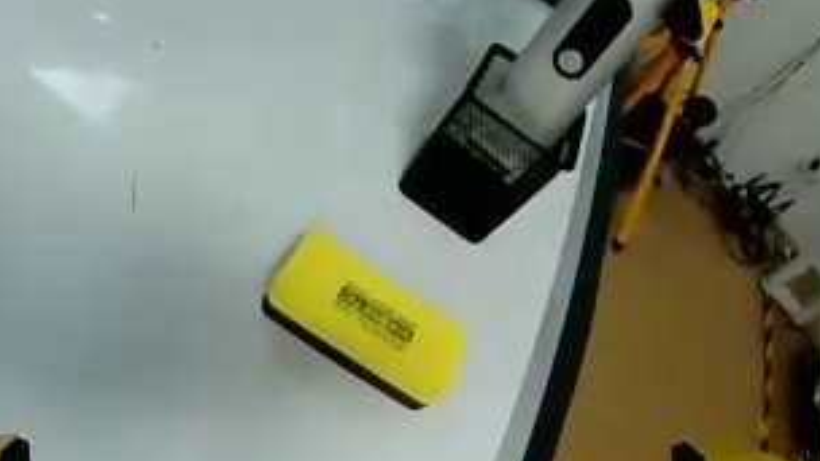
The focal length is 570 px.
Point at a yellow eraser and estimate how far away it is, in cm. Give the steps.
Pixel: (381, 332)
Opposite edges: (285, 265), (454, 381)
Apparent span = sqrt((454 - 285)**2 + (381 - 265)**2) = 205 px
True span ~ 10.9 cm
Distance = focal length * true span / apparent span = 570 * 10.9 / 205 = 30.3 cm
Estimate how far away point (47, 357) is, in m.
0.24
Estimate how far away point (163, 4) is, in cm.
40.3
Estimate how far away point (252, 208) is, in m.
0.34
